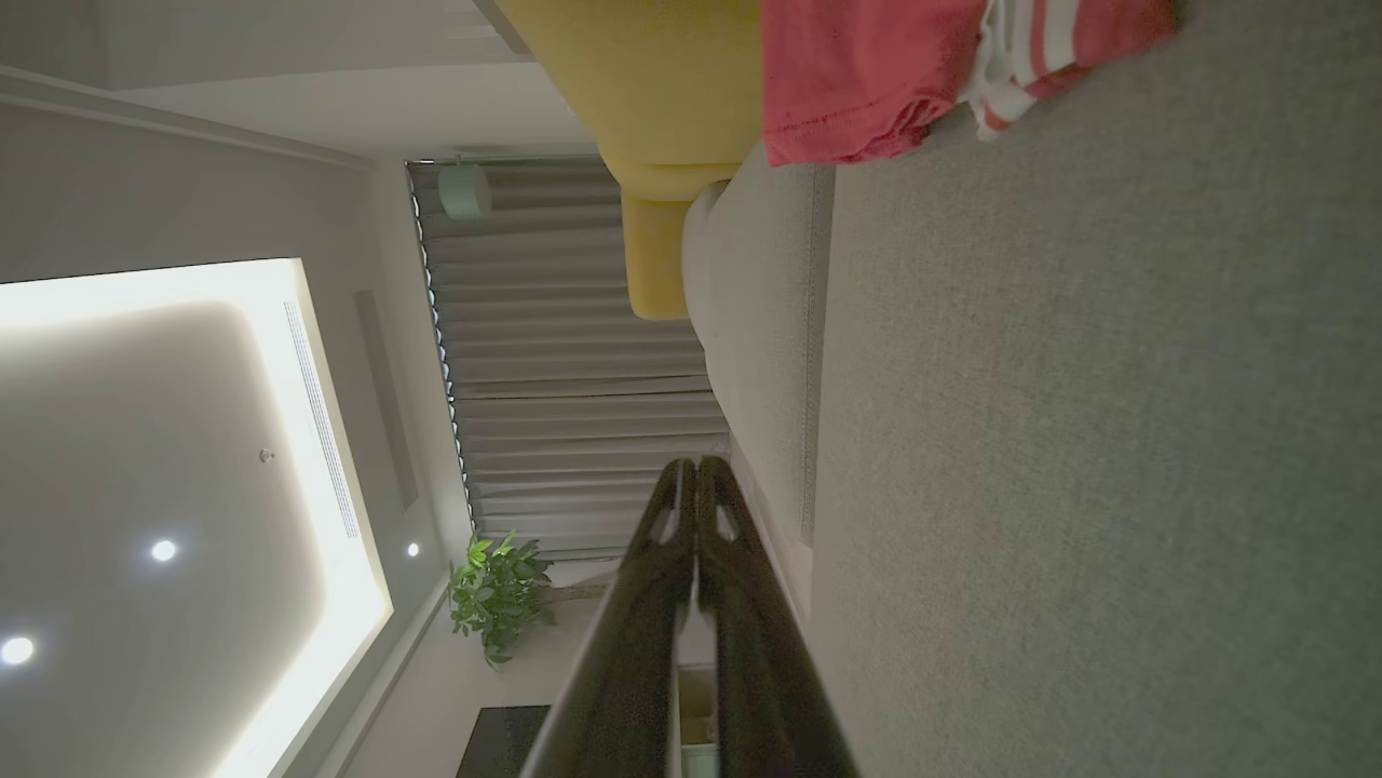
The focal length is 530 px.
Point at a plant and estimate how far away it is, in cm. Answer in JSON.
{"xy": [497, 587], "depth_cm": 333.4}
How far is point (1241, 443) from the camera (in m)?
0.101
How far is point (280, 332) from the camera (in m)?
2.635
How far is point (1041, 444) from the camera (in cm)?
15.3
